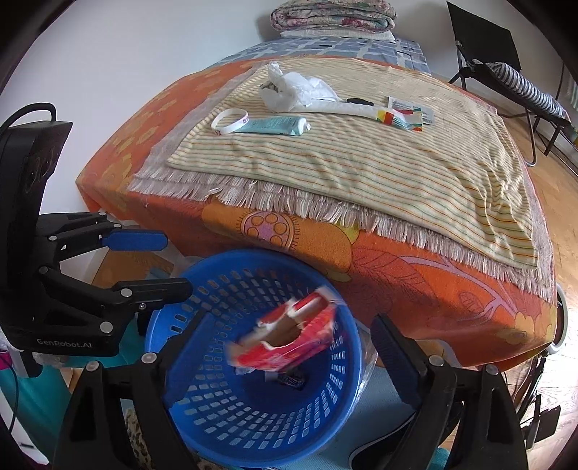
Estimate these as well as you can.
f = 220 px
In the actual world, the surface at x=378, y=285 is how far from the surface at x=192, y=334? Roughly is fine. about 15 centimetres
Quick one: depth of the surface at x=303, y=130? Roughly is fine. about 25 centimetres
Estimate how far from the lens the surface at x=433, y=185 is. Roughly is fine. about 19 centimetres
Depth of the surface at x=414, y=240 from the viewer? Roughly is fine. about 18 centimetres
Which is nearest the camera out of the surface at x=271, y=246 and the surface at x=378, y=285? the surface at x=378, y=285
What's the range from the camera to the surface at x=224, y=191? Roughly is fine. about 24 centimetres
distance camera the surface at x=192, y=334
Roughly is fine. about 9 centimetres
